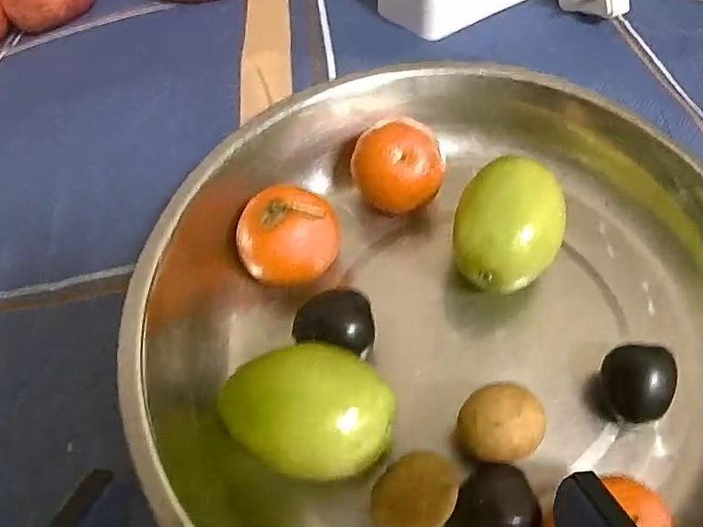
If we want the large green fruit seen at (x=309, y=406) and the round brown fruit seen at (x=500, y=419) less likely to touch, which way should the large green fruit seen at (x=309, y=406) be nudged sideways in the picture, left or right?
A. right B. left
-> B. left
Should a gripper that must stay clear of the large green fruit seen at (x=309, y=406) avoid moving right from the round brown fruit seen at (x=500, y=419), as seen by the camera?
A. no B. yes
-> A. no
